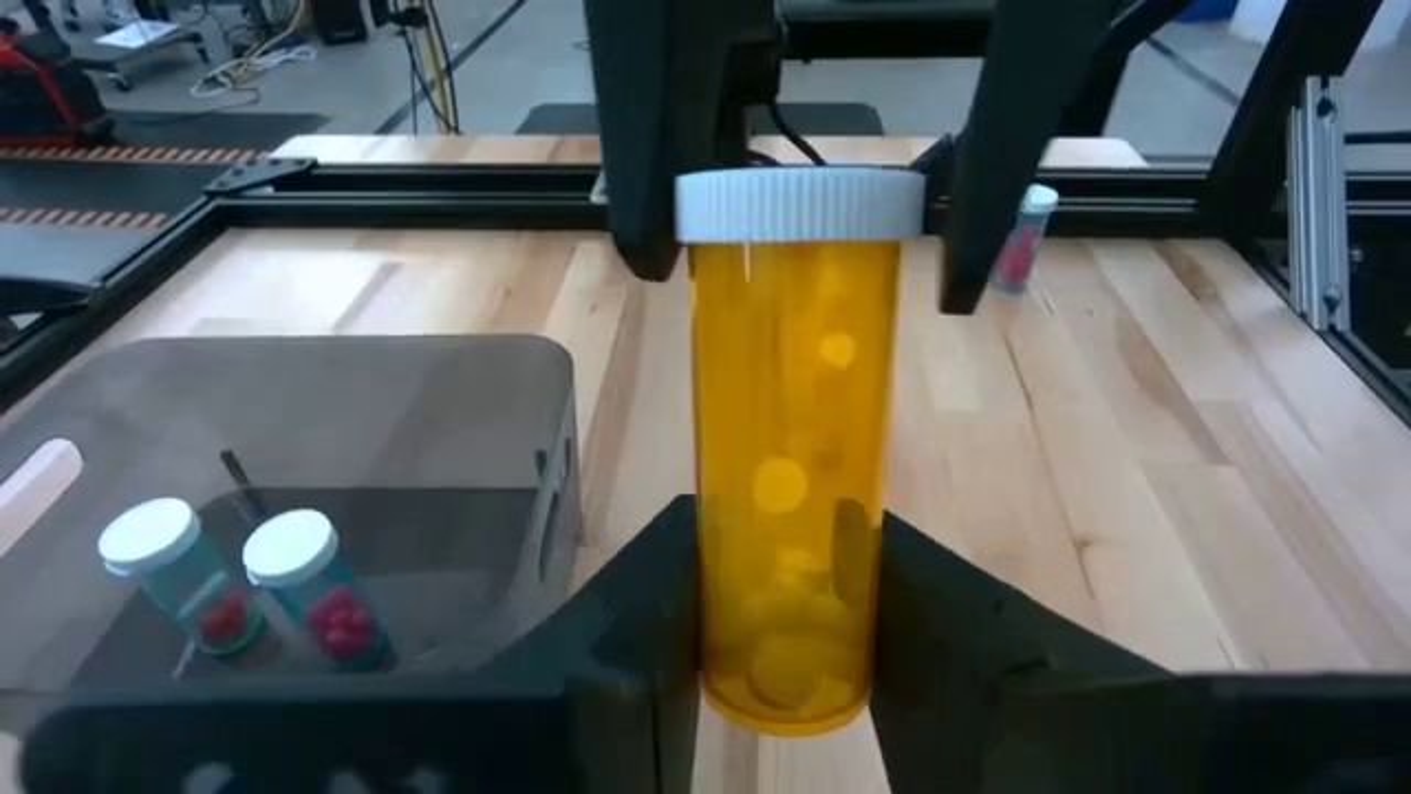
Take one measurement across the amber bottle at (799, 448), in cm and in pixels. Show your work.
True size ≈ 6.5 cm
Endpoints: (799, 168), (799, 735)
Apparent size = 735 − 168 = 567 px
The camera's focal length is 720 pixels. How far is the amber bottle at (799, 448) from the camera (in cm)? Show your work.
Distance = focal length × true size / apparent size = 720 × 6.5 / 567 = 8.3 cm
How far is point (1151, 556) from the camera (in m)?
0.295
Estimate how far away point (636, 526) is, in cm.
31.3
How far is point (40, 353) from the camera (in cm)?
39.6
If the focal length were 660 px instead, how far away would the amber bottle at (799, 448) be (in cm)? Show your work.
Distance = focal length × true size / apparent size = 660 × 6.5 / 567 = 7.6 cm
